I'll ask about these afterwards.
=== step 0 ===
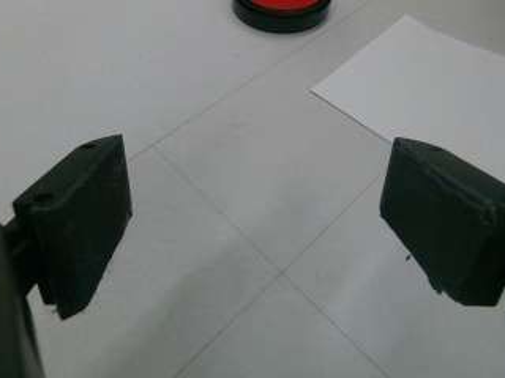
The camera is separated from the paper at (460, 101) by 20.3 cm.
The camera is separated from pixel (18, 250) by 6.7 cm.
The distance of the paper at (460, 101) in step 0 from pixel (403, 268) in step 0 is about 11.4 cm.
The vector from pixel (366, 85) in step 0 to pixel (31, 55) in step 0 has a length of 20.9 cm.
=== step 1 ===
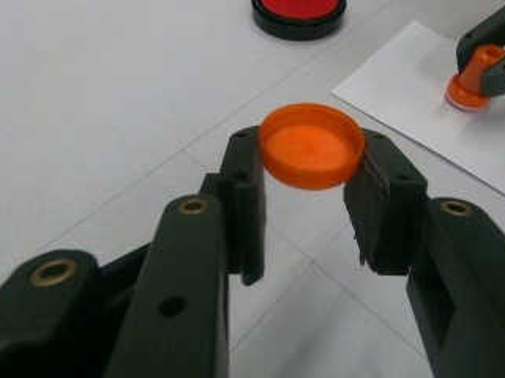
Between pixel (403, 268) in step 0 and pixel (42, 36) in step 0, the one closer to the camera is pixel (403, 268) in step 0.
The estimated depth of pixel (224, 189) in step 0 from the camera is 16.5 cm.
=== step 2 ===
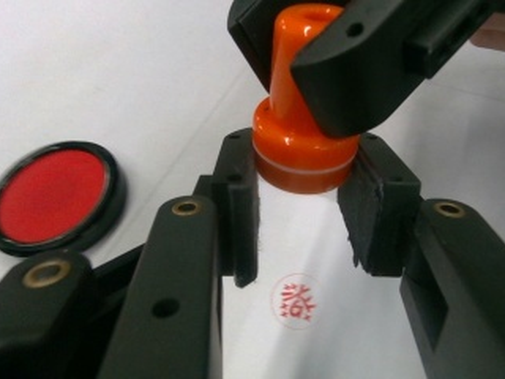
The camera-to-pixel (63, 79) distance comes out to 25.5 cm.
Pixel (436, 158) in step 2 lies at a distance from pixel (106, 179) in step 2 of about 17.5 cm.
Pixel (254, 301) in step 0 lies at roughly 13.9 cm from the camera.
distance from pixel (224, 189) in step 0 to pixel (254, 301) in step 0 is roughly 5.4 cm
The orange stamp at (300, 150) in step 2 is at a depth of 8.2 cm.
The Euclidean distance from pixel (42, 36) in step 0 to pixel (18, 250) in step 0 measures 21.0 cm.
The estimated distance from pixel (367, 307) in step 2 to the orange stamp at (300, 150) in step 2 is 9.3 cm.
